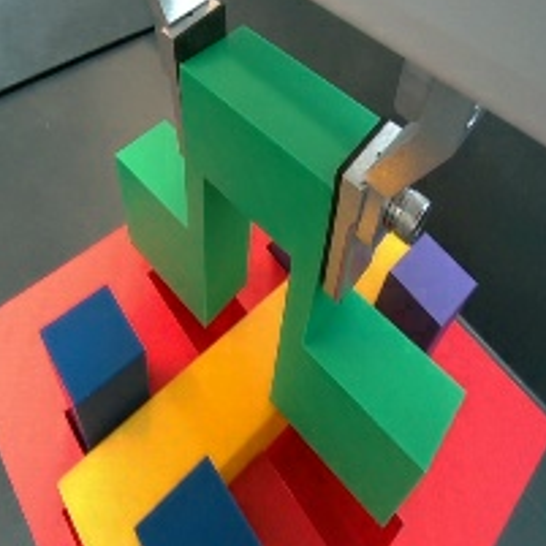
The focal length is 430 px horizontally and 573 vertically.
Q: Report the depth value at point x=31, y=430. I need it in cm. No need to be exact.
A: About 19 centimetres.
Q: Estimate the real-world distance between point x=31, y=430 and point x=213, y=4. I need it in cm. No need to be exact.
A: Looks like 16 centimetres.
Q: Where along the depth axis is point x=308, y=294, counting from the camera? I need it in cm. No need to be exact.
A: Somewhere near 13 centimetres.
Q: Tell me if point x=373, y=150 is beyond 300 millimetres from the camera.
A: Nope.
